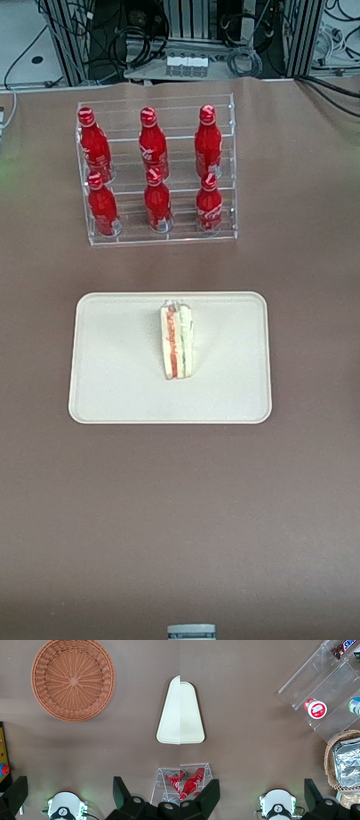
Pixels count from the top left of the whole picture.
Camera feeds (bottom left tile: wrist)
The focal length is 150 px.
* **depth order the spot at pixel <38, 672> vs the spot at pixel <139, 729> - farther:** The spot at pixel <139, 729>.
* **the spot at pixel <146, 714> range from camera:** 60 centimeters.
* **camera depth of the basket at <73, 679>:** 54 centimeters.
* **nearer the camera, the spot at pixel <43, 741> or the spot at pixel <116, 791>:** The spot at pixel <116, 791>.
* **sensor-to-spot at pixel <8, 648> distance:** 52 centimeters.
* **the spot at pixel <86, 753> z-depth:** 65 centimeters.
* **d(the basket at <73, 679>, the spot at pixel <8, 648>):** 27 centimeters.
* **d(the spot at pixel <146, 714>, the spot at pixel <86, 753>):** 30 centimeters.
